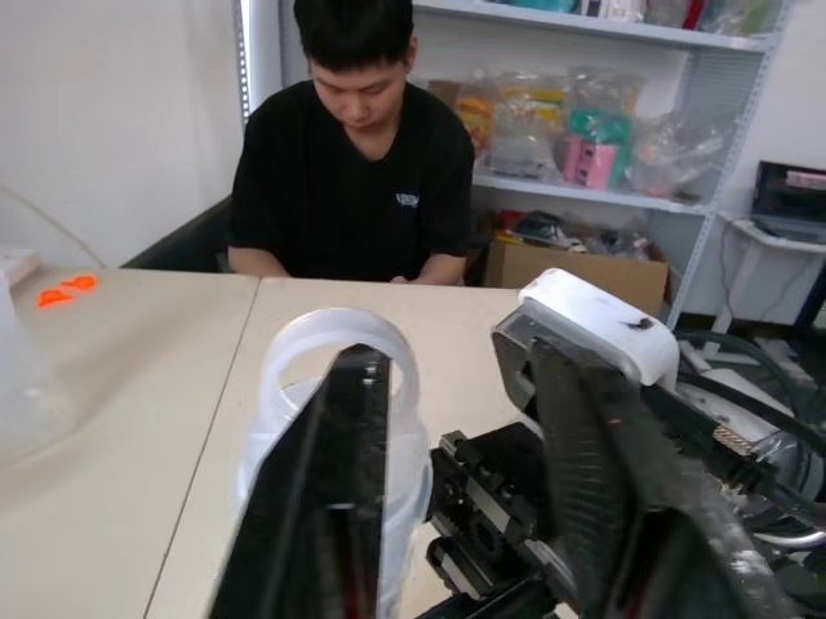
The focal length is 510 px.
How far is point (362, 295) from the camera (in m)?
0.688
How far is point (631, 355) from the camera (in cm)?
12.4
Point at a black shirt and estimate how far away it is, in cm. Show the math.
Position in the image: (356, 173)
Opposite edges: (235, 176), (469, 185)
Span in the image = √((469 - 235)² + (185 - 176)²) = 234 px
True span ≈ 44.7 cm
Depth = focal length · true span / span in the image = 510 · 44.7 / 234 = 97.4 cm
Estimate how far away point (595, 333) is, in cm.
13.1
